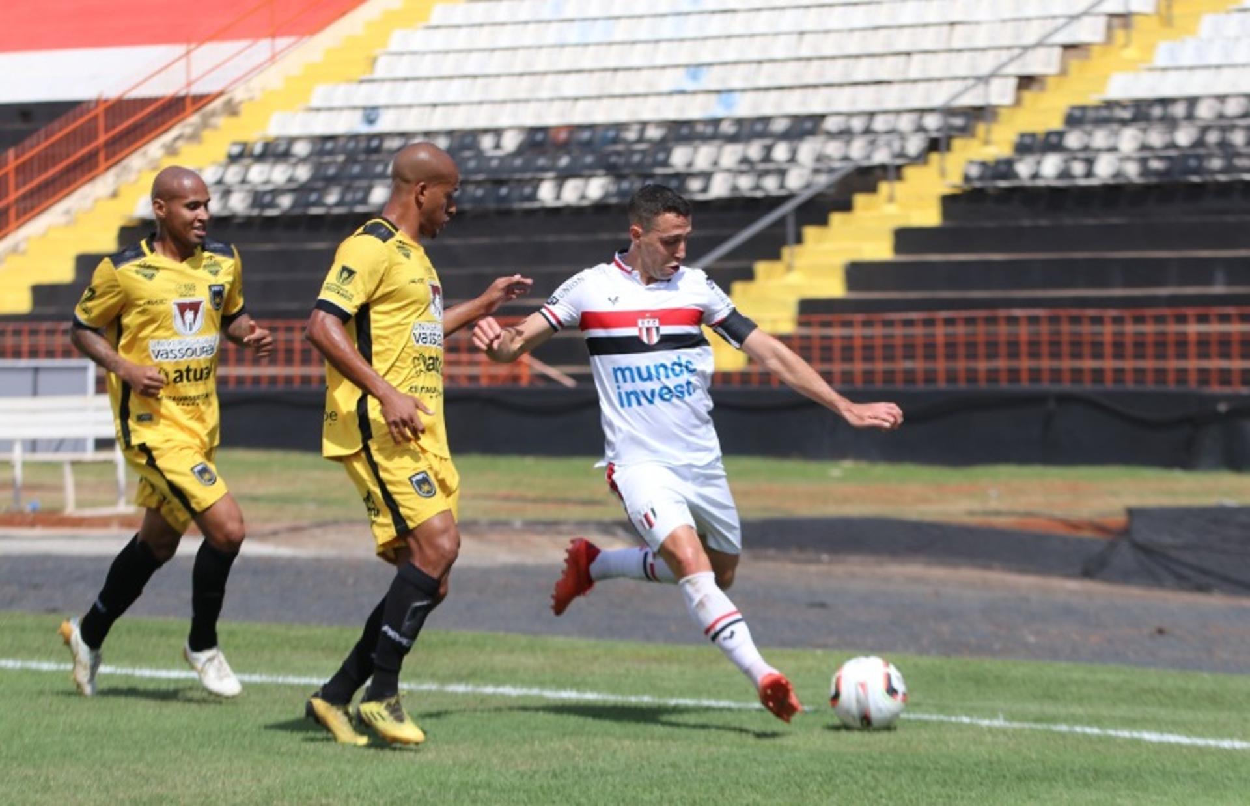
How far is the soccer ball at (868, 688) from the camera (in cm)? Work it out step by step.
Opposite edges: (829, 694), (907, 694)
Physical size ~ 29.6 cm
Apparent size = 907 - 829 = 78 px
Focal length ~ 3920 px
Distance = focal length * physical size / apparent size = 3920 * 29.6 / 78 = 1487.6 cm
